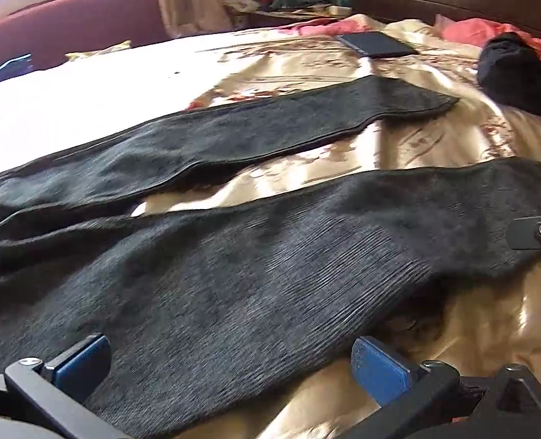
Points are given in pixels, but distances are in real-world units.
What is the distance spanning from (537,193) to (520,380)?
0.355 meters

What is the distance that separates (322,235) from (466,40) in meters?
0.906

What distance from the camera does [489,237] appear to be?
0.898 feet

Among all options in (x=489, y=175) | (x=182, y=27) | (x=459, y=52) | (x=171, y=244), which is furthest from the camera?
(x=182, y=27)

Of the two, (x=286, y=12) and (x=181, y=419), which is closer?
(x=181, y=419)

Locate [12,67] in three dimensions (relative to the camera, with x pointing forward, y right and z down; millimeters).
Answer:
(1385, -1186, -756)

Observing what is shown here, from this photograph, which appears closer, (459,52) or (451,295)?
(451,295)

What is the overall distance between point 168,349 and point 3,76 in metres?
1.814

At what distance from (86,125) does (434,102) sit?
508mm

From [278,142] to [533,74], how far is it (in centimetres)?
49.1

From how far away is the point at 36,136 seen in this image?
47.7 centimetres

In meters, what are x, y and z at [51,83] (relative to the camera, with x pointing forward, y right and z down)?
(0.767, -0.519, -0.343)

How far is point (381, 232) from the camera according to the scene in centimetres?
26.4

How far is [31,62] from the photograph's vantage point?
1.614m

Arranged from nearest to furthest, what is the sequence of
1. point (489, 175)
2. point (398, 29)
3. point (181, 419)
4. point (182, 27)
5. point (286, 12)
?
point (181, 419) < point (489, 175) < point (398, 29) < point (286, 12) < point (182, 27)

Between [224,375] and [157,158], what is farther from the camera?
[157,158]

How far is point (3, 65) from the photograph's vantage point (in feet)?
4.553

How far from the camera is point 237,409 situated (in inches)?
7.41

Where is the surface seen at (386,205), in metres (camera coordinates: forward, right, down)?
(0.305, 0.096, -0.013)

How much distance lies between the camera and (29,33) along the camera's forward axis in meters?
1.561

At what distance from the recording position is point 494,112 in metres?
0.508

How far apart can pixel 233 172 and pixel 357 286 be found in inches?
7.13

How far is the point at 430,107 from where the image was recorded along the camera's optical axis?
492mm
